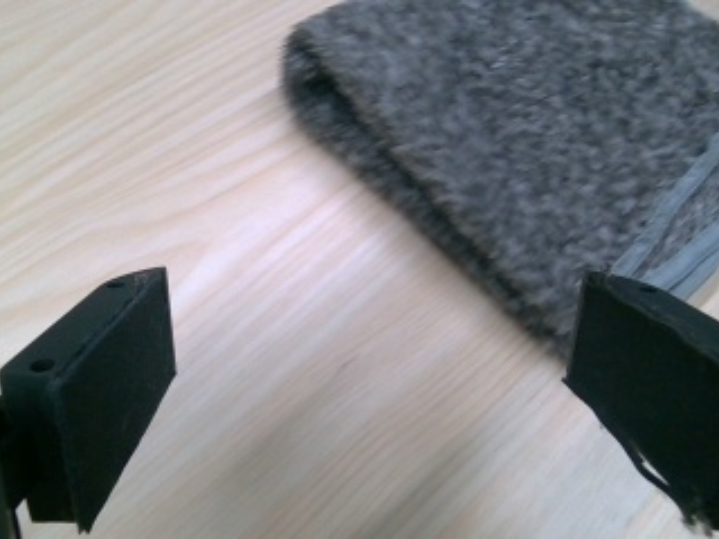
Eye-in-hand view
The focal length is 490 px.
> Does the surface at 488,430 or the cloth at 551,147 sit farther from the camera?
the cloth at 551,147
> What distance separates the surface at 362,59 from the camera?
approx. 0.16 m
> I'd like to know the distance between the cloth at 551,147 and the surface at 398,250.
approx. 0.06 m
> Distance, the surface at 243,30 to the surface at 488,430?
approx. 0.18 m
> What's the straight distance from the surface at 64,470 over to the surface at 362,59?
approx. 0.14 m
> Distance from the surface at 621,194 to the surface at 454,113?
approx. 0.06 m
> What margin of depth does the surface at 454,113 have over the surface at 64,470?
approx. 0.10 m
> Please tell me the depth of the surface at 621,194 as seen from the camera.
approx. 0.15 m
